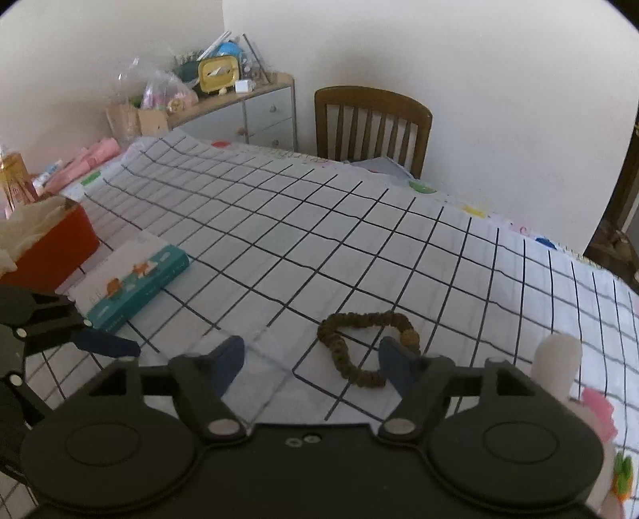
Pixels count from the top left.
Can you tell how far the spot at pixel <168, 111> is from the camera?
0.684 meters
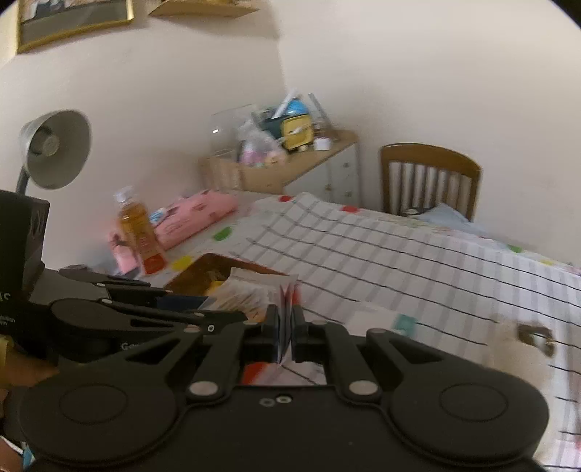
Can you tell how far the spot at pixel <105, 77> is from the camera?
0.542 meters
